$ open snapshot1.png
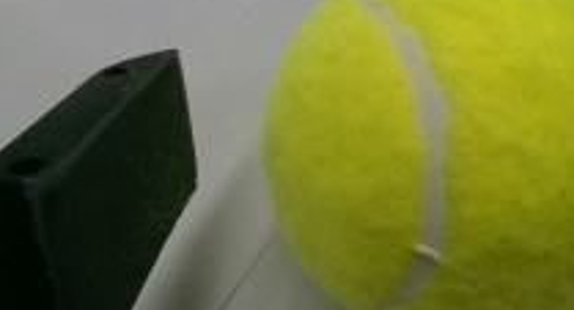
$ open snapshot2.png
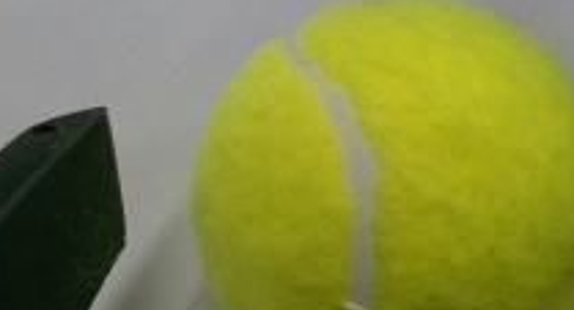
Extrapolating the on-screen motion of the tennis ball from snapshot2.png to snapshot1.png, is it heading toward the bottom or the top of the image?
the top
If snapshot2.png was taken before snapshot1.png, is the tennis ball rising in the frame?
yes
